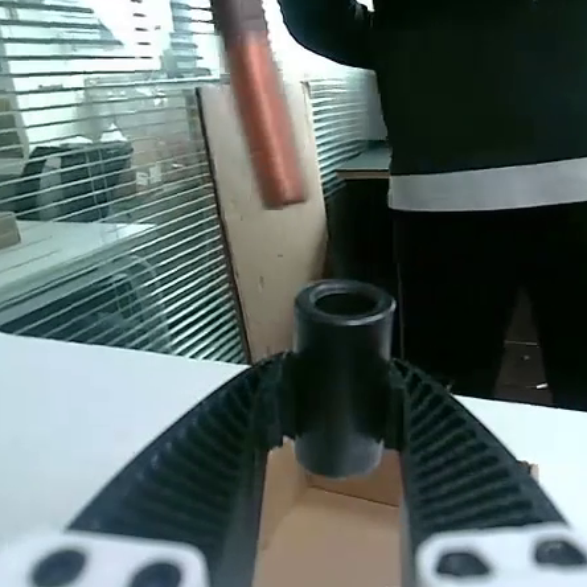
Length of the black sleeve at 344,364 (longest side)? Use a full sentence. The actual length of the black sleeve at 344,364 is close to 4.5 centimeters.
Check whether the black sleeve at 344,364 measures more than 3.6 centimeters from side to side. No
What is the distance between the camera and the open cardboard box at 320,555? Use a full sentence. The open cardboard box at 320,555 lies at roughly 36.3 centimeters from the camera.
